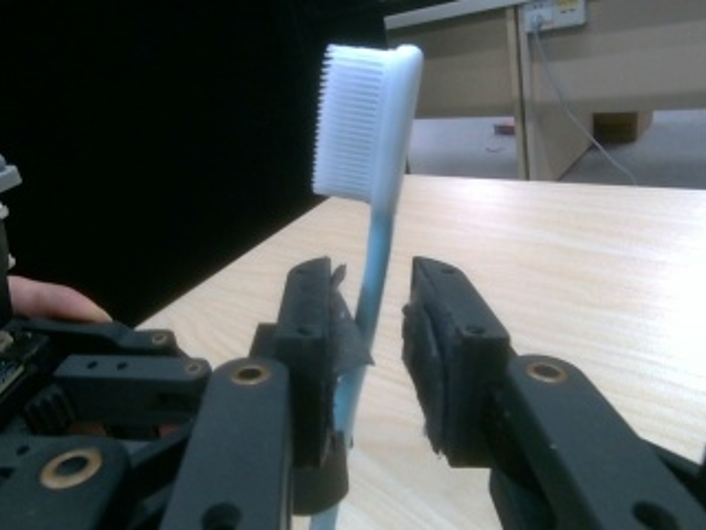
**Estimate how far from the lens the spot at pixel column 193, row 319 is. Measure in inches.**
17.1in.

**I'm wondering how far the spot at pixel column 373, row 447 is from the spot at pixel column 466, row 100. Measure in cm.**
175.1cm.

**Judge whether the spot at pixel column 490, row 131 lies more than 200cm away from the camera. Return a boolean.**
True

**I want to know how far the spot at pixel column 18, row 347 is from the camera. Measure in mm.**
148mm.

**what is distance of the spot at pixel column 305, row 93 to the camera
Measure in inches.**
60.5in.

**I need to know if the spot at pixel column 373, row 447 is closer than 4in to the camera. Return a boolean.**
False

